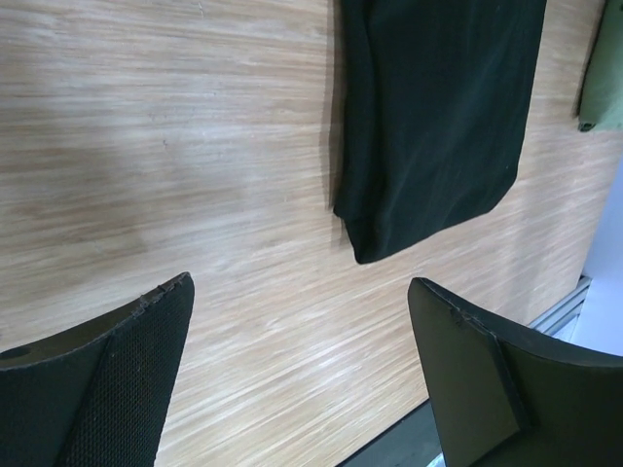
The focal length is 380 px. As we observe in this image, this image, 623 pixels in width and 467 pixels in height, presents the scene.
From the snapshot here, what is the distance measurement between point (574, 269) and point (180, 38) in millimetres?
648

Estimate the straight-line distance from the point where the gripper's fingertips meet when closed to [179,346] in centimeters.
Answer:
5.0

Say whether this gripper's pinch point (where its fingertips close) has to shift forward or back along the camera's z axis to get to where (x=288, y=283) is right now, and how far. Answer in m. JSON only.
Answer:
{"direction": "forward", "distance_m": 0.068}

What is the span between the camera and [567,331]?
67.5 centimetres

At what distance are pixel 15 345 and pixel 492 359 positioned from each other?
162 mm

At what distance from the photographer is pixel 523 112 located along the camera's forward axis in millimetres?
302

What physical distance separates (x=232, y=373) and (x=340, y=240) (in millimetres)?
98

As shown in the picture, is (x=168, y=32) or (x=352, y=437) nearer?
(x=168, y=32)

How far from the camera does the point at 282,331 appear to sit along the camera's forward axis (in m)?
0.227

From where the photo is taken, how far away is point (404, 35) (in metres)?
0.196

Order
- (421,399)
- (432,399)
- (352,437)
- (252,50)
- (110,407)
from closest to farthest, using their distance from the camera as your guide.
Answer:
(110,407) → (432,399) → (252,50) → (352,437) → (421,399)

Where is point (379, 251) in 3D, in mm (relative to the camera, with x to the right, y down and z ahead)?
(41, 10, 236)

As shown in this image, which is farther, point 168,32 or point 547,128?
point 547,128

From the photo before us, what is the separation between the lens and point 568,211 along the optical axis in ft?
1.566

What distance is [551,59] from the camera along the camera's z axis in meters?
0.324

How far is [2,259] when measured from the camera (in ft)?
0.425

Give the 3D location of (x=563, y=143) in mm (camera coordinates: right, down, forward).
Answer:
(263, -97, 396)

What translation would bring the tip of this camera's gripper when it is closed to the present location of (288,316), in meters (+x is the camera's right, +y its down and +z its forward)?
(-0.011, 0.030, 0.077)

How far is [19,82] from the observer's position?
0.386ft

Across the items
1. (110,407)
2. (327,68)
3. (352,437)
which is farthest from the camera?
(352,437)

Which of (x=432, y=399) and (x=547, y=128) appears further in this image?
(x=547, y=128)

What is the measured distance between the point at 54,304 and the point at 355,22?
179 millimetres

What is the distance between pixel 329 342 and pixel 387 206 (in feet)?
0.336

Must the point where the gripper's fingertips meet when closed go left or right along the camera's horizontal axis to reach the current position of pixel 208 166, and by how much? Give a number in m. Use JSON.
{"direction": "left", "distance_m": 0.041}

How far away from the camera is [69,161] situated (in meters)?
0.133

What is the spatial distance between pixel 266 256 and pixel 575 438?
0.156 meters

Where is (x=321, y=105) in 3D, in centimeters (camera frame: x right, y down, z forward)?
(0.5, -6.6, 19.2)
